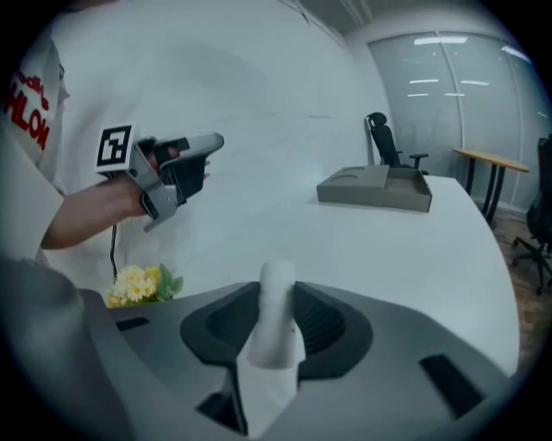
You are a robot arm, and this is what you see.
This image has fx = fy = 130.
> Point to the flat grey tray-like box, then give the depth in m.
(375, 187), 0.307 metres
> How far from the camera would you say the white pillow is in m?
I'd need a view that shows the white pillow, and this one doesn't.
